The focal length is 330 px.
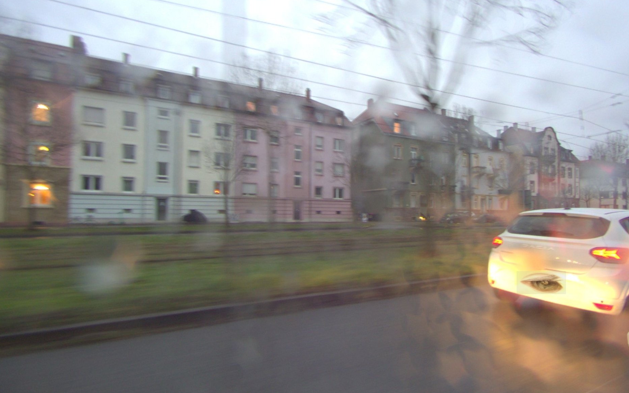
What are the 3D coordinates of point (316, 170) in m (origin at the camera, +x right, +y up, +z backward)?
(0.24, 3.19, -42.76)

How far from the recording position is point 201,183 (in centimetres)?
3607

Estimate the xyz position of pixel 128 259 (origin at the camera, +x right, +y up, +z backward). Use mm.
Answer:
(-4658, -1528, -8426)

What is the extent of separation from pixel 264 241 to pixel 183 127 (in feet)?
87.4

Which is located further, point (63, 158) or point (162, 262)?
point (63, 158)

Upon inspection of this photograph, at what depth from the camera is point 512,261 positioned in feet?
14.1

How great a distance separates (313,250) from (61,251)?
775 cm

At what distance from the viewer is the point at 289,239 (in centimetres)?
1409

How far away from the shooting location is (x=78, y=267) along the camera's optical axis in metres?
7.34

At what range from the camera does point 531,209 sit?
14.8ft

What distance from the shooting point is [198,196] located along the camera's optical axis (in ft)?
118

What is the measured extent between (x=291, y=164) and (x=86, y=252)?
3157 centimetres

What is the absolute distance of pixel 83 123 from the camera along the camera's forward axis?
31401mm

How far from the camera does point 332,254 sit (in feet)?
29.8

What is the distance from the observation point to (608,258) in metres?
3.70

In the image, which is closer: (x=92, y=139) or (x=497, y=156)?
(x=92, y=139)

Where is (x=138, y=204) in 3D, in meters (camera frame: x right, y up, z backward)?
(-17.35, -0.82, -33.26)

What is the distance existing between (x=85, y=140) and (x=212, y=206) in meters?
12.9

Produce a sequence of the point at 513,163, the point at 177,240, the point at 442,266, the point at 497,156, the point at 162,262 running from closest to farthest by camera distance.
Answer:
1. the point at 442,266
2. the point at 162,262
3. the point at 177,240
4. the point at 497,156
5. the point at 513,163

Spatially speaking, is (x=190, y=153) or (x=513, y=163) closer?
(x=190, y=153)

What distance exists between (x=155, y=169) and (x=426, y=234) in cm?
3234

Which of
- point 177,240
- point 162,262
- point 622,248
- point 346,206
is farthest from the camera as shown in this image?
point 346,206

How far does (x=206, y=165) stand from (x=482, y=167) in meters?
46.1
